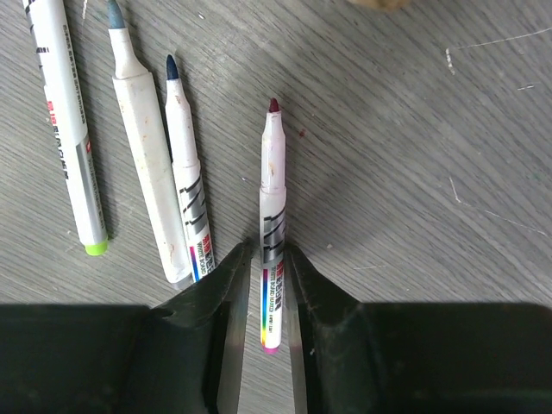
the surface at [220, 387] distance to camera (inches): 2.7
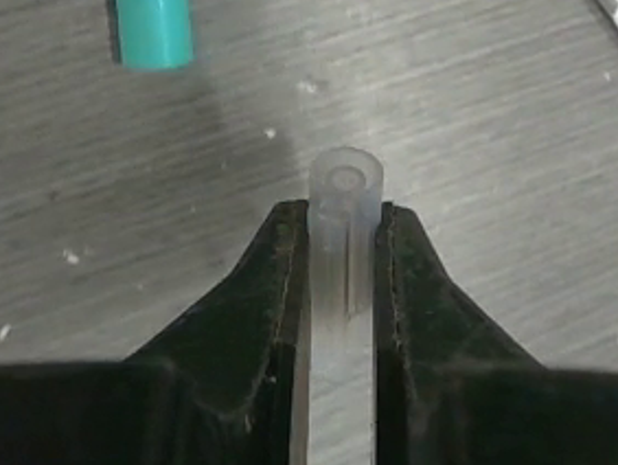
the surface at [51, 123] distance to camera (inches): 6.2
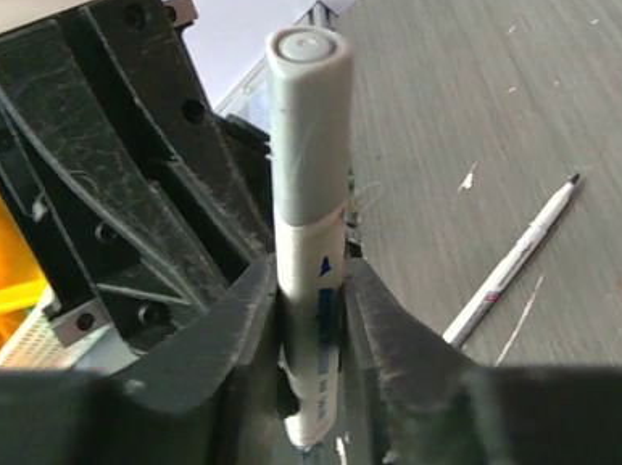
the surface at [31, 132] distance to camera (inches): 6.4
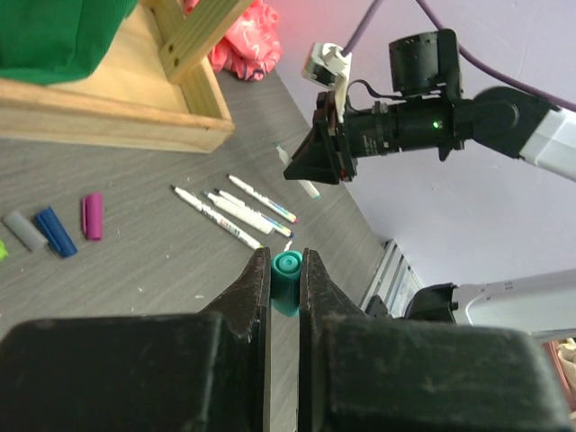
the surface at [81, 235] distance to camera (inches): 11.4
